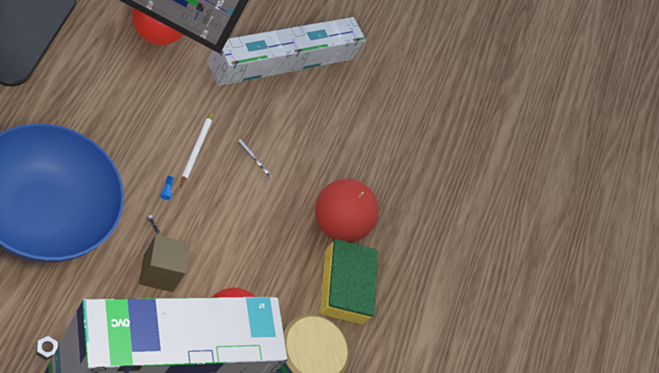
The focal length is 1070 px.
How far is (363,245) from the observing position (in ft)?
4.126

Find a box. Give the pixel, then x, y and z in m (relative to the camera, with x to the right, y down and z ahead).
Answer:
(286, 50), at (-0.053, -0.168, 1.329)

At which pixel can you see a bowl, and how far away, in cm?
(56, 193), 116.5 cm

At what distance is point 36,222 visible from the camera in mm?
1140

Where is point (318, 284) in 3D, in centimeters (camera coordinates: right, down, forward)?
(-1.3, 11.3, 124.5)

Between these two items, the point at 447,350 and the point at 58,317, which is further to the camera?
the point at 447,350

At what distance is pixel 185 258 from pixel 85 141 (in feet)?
0.558

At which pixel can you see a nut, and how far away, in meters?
[48,342], 1.082 meters

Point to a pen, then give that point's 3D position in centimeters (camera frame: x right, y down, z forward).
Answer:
(197, 148), at (-15.6, -4.5, 125.9)

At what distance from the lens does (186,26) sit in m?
1.156

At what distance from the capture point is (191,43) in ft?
4.384

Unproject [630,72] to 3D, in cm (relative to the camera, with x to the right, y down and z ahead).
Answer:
(45.9, -17.4, 163.5)

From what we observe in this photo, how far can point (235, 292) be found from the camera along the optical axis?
44.71 inches

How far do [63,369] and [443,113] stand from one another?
678 millimetres

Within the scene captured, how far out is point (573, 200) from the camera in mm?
1465

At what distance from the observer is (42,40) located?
1.242 m

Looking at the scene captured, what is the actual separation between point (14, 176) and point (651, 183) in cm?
89.0

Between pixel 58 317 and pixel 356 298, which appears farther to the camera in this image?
pixel 356 298

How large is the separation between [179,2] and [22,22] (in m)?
0.228

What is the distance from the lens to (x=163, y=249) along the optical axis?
1.130 meters

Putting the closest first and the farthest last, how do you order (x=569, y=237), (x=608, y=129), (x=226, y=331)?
(x=226, y=331) → (x=569, y=237) → (x=608, y=129)
